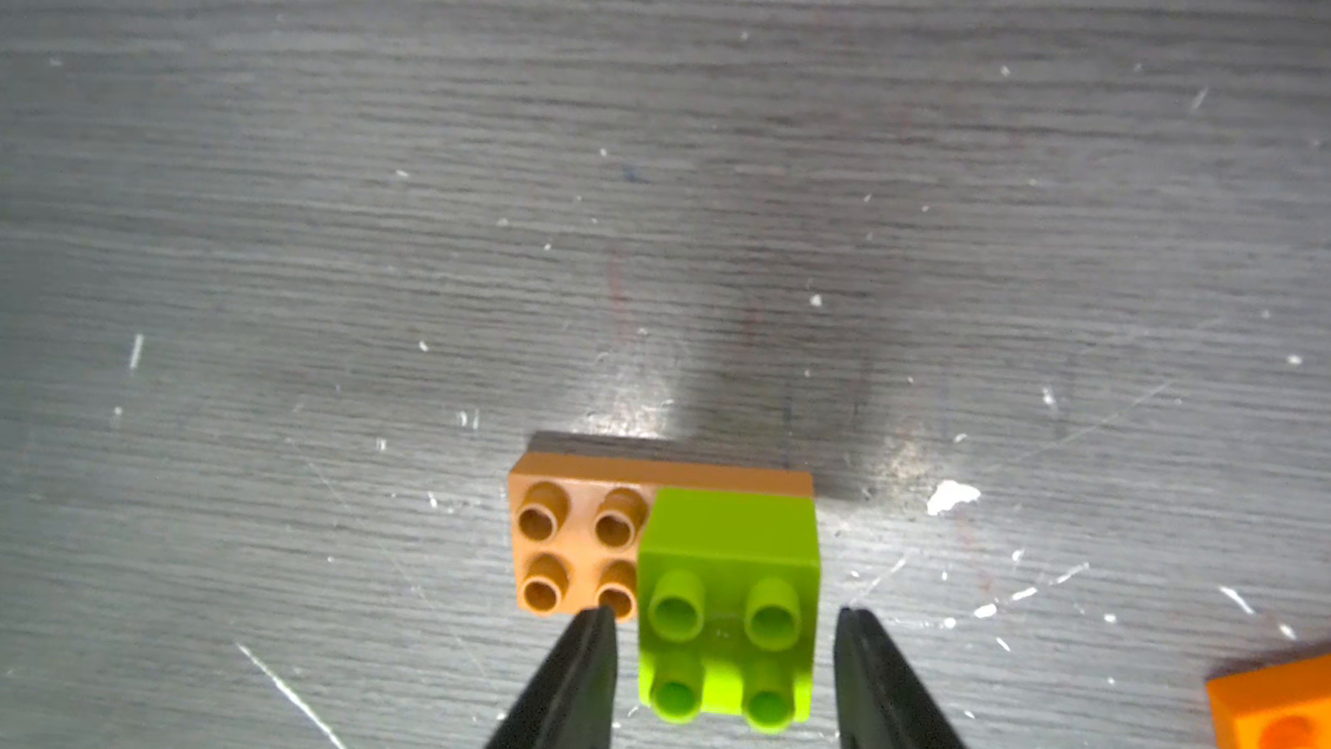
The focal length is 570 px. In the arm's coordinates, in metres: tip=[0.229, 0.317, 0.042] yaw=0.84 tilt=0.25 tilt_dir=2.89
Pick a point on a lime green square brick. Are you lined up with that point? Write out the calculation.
Lime green square brick: pixel (727, 609)
Going straight down, the gripper lands at: (747, 634)
Error right in the picture ≈ -0.003 m
Error up in the picture ≈ 0.005 m
Picture right, in the arm's axes = (cos(yaw), sin(yaw)) = (cos(0.84), sin(0.84)) = (0.667, 0.745)
Picture up, in the arm's axes = (-sin(yaw), cos(yaw)) = (-0.745, 0.667)
Move = error right * picture right + error up * picture up = -0.003 * (0.667, 0.745) + 0.005 * (-0.745, 0.667) = (-0.006, 0.001) m
Goal = tip + move = (0.229, 0.317) + (-0.006, 0.001) = (0.223, 0.318) m
Length of the move = sqrt((-0.006)^2 + 0.001^2) = 0.006 m
Lined up (within 0.02 m)? 0.006 < 0.02, so yes
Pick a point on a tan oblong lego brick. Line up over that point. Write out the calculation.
Tan oblong lego brick: pixel (574, 546)
Going straight down, the gripper lands at: (747, 634)
Error right in the picture ≈ -0.038 m
Error up in the picture ≈ 0.001 m
Picture right, in the arm's axes = (cos(yaw), sin(yaw)) = (cos(0.84), sin(0.84)) = (0.667, 0.745)
Picture up, in the arm's axes = (-sin(yaw), cos(yaw)) = (-0.745, 0.667)
Move = error right * picture right + error up * picture up = -0.038 * (0.667, 0.745) + 0.001 * (-0.745, 0.667) = (-0.026, -0.028) m
Goal = tip + move = (0.229, 0.317) + (-0.026, -0.028) = (0.203, 0.289) m
Length of the move = sqrt((-0.026)^2 + (-0.028)^2) = 0.038 m
Lined up before moving (within 0.02 m)? 0.038 >= 0.02, so no
